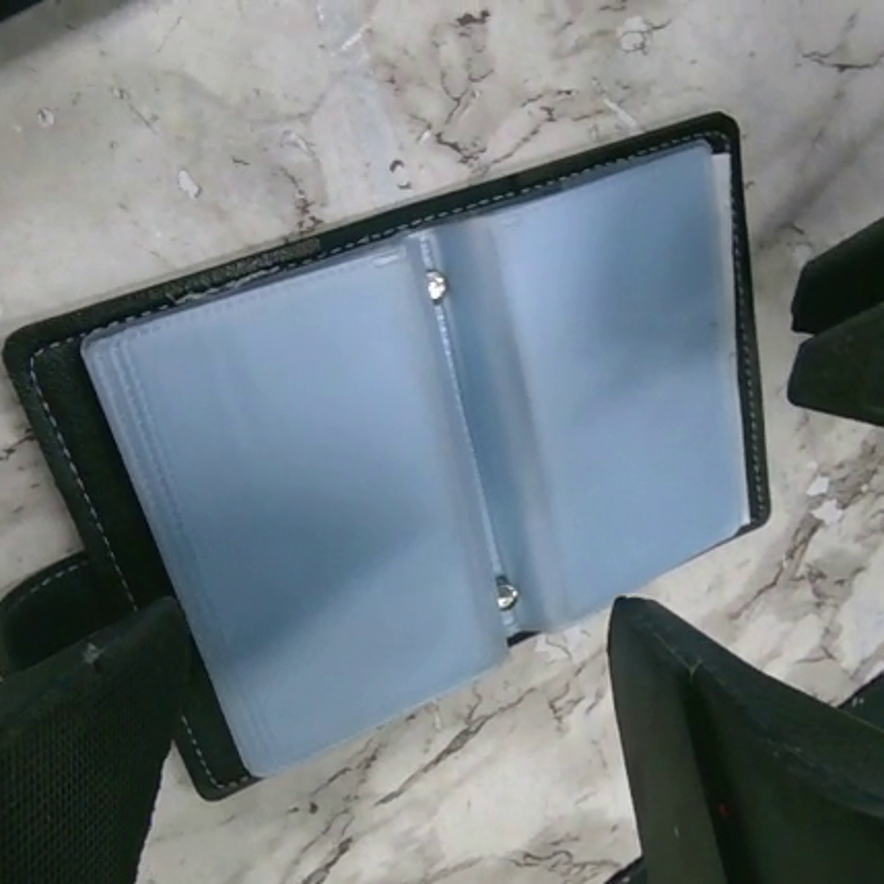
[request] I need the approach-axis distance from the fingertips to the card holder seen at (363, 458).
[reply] 37 mm
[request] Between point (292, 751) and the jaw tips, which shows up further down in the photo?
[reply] Point (292, 751)
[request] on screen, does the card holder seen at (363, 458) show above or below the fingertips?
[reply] Above
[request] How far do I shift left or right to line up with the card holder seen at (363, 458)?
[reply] Left: 7 mm
